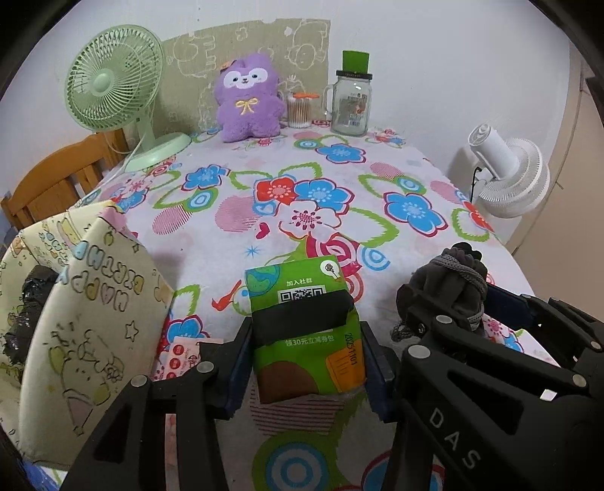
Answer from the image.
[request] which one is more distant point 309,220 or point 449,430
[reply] point 309,220
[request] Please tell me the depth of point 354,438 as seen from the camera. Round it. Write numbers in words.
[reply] eleven centimetres
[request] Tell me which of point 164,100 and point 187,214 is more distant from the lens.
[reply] point 164,100
